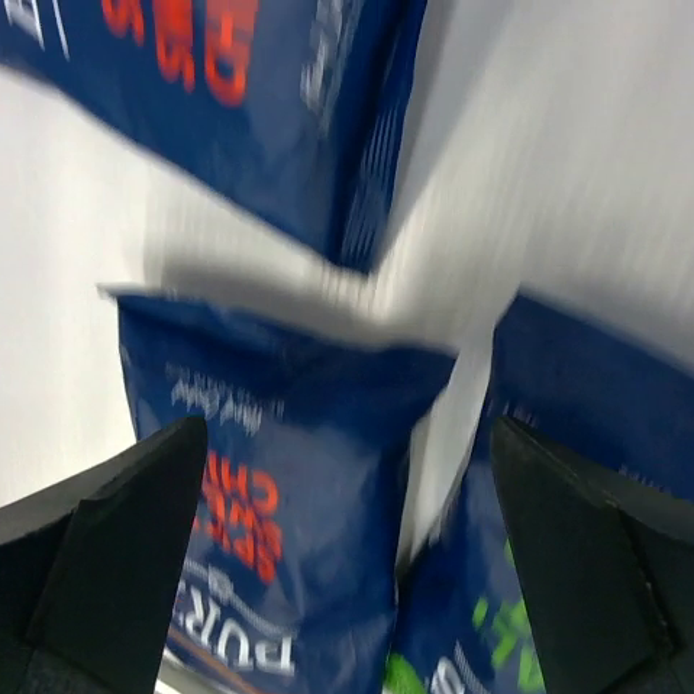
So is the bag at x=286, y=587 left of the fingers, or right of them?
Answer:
left
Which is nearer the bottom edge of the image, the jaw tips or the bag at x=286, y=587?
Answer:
the bag at x=286, y=587
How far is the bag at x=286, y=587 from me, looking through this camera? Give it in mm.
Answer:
193 mm
